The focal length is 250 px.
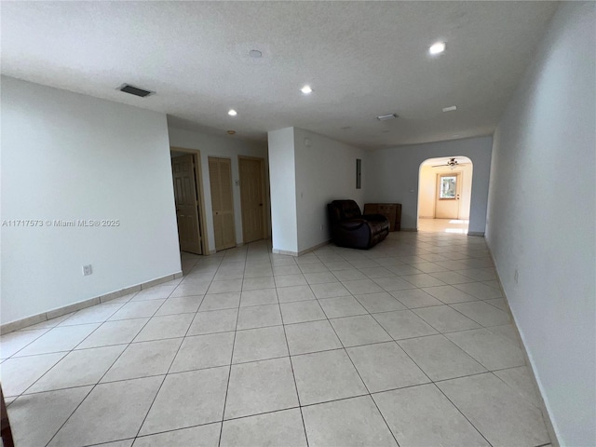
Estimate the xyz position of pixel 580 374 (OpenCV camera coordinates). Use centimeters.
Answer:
(119, 64, 103)

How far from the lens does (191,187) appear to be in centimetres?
486

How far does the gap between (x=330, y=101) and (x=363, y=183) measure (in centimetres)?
482

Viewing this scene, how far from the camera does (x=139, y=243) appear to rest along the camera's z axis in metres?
3.32

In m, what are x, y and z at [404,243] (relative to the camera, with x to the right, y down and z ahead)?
(2.46, 0.46, 5.66)

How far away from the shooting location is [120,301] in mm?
3029

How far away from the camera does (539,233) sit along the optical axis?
1677 mm

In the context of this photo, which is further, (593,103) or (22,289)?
(22,289)

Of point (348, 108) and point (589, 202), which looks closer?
point (589, 202)

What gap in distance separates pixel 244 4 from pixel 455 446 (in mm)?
2675

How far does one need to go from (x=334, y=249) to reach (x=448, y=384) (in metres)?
3.71

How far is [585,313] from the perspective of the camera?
40.2 inches

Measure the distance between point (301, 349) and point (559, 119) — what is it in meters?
2.30

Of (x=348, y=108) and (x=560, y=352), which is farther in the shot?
(x=348, y=108)

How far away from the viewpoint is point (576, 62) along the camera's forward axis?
1252 mm

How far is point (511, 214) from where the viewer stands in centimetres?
265

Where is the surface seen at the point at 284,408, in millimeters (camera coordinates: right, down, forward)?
(-81, 1105, 1471)

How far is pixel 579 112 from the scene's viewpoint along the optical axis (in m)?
1.20

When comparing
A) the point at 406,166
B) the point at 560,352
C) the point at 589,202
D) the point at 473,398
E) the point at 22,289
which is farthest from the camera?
the point at 406,166

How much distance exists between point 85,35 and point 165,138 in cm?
180

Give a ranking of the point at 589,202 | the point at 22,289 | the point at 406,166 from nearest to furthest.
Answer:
the point at 589,202
the point at 22,289
the point at 406,166

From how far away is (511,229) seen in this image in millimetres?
2605

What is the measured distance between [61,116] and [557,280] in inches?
172
